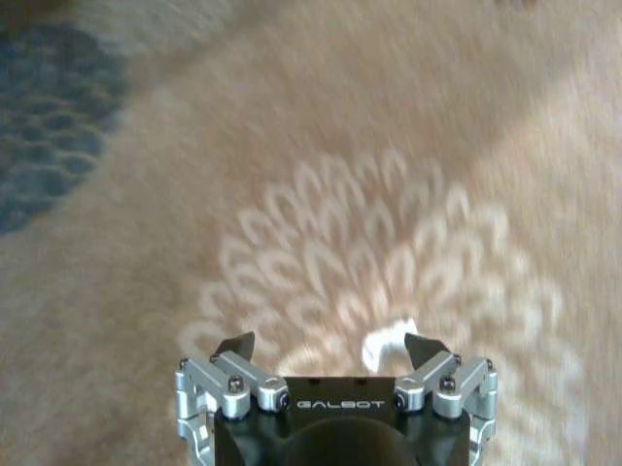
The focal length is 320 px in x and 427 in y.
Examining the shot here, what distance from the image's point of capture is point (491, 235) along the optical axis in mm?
407

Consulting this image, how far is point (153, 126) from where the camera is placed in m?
0.486

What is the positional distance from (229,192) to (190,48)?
0.261m

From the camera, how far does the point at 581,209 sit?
1.380ft

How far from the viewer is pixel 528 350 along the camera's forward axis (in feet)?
1.148

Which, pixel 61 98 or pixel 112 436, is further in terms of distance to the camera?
pixel 61 98

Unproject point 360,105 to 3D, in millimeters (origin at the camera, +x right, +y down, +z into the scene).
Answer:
(72, -160, 499)

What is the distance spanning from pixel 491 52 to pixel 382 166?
0.936 ft

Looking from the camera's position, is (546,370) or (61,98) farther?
(61,98)

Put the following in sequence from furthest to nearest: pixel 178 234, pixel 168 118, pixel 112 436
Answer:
1. pixel 168 118
2. pixel 178 234
3. pixel 112 436

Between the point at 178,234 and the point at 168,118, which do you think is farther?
the point at 168,118

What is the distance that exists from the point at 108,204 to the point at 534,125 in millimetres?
635

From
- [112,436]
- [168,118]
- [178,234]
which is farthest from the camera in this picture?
[168,118]

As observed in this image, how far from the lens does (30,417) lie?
0.330 meters

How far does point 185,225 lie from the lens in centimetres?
41.8

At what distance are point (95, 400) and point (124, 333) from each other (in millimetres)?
58

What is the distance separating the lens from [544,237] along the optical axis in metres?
0.405

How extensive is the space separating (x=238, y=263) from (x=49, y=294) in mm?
234

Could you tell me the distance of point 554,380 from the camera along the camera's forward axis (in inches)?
13.28

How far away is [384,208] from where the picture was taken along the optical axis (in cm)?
42.4

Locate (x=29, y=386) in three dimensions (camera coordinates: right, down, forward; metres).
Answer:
(-0.314, 0.122, 0.342)

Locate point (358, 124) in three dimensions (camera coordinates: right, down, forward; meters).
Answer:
(0.067, -0.133, 0.483)

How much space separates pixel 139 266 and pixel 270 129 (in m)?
0.233
